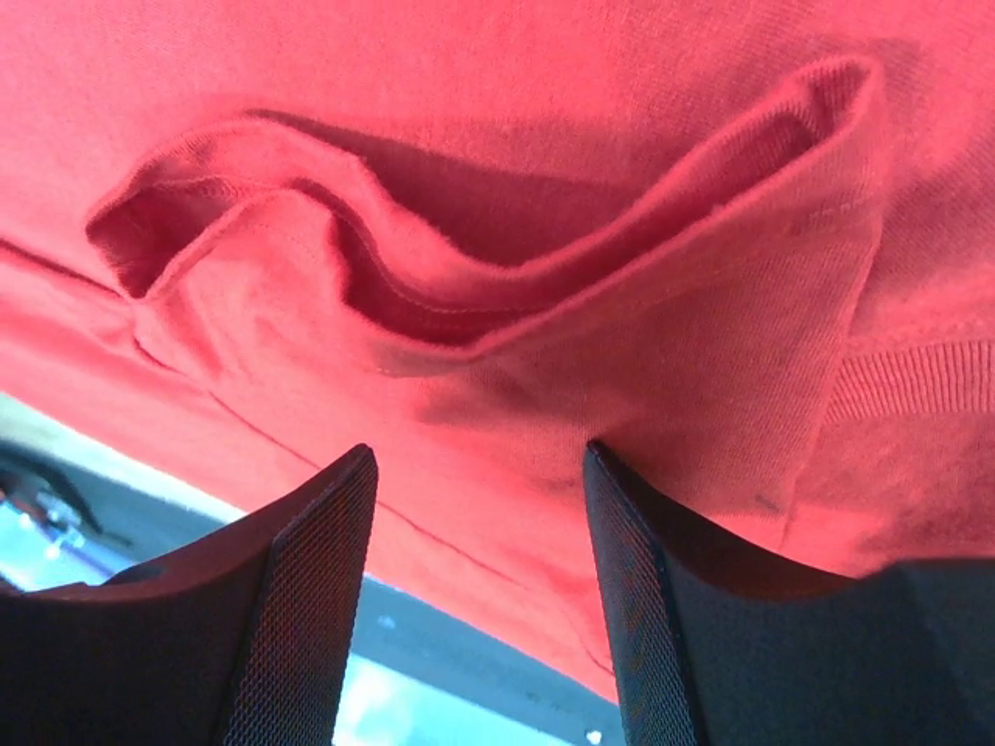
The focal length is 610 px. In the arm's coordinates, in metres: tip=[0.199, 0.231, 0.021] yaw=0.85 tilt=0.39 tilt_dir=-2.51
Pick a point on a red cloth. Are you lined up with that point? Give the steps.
Red cloth: at (471, 240)
Spot straight below the gripper: (487, 435)
Gap right in the image ~ -0.002 m
Gap up in the image ~ 0.055 m
Image right, in the arm's axes = (cos(yaw), sin(yaw)) = (cos(0.85), sin(0.85)) = (0.660, 0.751)
Image up, in the arm's axes = (-sin(yaw), cos(yaw)) = (-0.751, 0.660)
Move = gap right * image right + gap up * image up = -0.002 * (0.660, 0.751) + 0.055 * (-0.751, 0.660) = (-0.043, 0.035) m
Target = tip + move = (0.199, 0.231) + (-0.043, 0.035) = (0.156, 0.266) m
Length of the move = sqrt((-0.043)**2 + 0.035**2) = 0.055 m
Lined up (within 0.02 m)? 0.055 >= 0.02, so no
